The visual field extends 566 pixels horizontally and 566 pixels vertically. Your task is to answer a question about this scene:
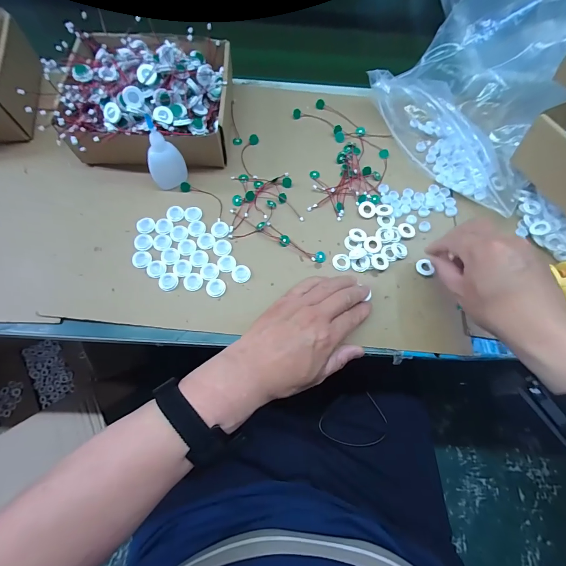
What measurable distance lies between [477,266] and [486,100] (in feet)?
1.150

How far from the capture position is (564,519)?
90.9 centimetres

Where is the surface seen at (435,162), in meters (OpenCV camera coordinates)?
(0.226, -0.180, 0.465)

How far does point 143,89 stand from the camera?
379 mm

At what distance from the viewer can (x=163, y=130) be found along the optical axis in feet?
1.247

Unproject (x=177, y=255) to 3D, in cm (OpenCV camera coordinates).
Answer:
(-13.3, -3.4, 39.5)

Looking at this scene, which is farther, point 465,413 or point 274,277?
point 465,413

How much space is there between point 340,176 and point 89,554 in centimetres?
47.0

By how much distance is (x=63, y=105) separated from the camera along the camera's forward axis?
37.9cm

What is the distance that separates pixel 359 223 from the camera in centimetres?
42.5

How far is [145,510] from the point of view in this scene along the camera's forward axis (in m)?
0.244

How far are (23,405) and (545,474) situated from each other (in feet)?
5.288

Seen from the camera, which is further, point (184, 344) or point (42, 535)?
point (184, 344)

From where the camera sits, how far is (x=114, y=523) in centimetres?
22.4

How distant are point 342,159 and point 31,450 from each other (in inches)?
34.83

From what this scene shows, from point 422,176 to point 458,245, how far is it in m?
0.187

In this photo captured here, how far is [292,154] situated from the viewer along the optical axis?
1.549 feet

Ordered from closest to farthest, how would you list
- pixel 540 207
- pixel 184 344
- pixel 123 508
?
pixel 123 508 → pixel 184 344 → pixel 540 207

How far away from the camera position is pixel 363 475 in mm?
438

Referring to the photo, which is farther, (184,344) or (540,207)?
(540,207)

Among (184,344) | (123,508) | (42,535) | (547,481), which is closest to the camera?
(42,535)

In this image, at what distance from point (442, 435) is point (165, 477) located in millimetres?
1001

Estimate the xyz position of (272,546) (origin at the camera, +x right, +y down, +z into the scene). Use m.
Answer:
(-0.010, 0.246, 0.292)
